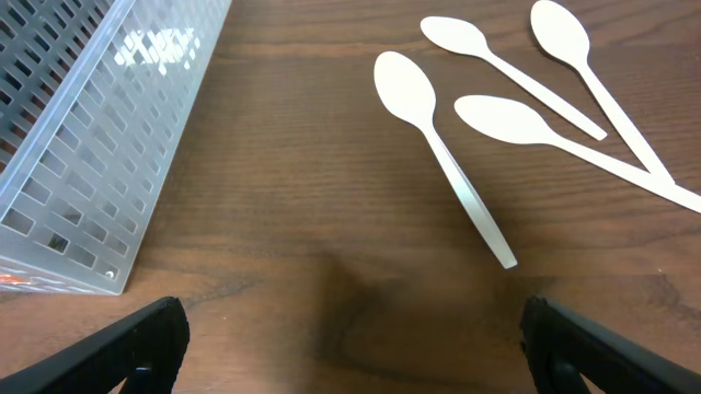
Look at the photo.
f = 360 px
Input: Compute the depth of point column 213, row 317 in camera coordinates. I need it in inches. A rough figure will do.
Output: 7
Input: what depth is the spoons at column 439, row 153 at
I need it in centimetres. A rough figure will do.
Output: 23
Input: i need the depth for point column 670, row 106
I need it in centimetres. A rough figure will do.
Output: 23
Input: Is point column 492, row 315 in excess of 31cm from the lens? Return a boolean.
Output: false
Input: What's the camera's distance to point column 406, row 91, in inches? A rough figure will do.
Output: 10
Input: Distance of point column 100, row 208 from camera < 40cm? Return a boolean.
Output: true
